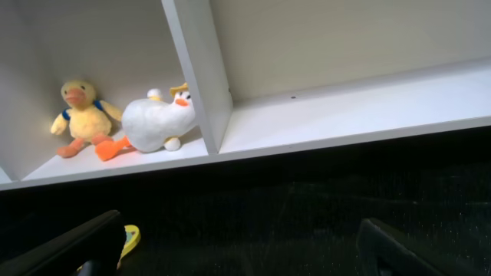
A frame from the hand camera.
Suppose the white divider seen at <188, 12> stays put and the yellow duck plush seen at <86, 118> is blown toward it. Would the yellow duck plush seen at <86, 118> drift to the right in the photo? yes
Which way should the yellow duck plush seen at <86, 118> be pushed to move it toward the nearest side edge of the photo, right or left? left
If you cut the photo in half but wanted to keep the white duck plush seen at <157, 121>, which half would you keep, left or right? left
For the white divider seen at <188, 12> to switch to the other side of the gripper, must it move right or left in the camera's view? right
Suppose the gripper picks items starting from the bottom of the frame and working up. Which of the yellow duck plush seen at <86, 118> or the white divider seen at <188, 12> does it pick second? the white divider
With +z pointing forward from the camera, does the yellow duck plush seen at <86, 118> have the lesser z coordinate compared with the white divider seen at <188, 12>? no
